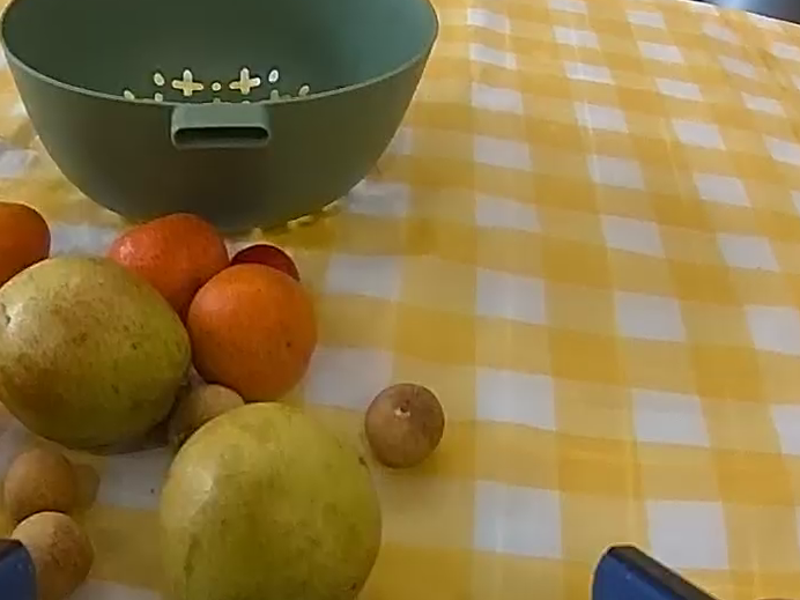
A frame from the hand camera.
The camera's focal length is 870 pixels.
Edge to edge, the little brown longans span 0.027 metres.
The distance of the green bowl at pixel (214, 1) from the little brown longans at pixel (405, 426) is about 0.280 metres.
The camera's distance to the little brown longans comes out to 0.283 metres.
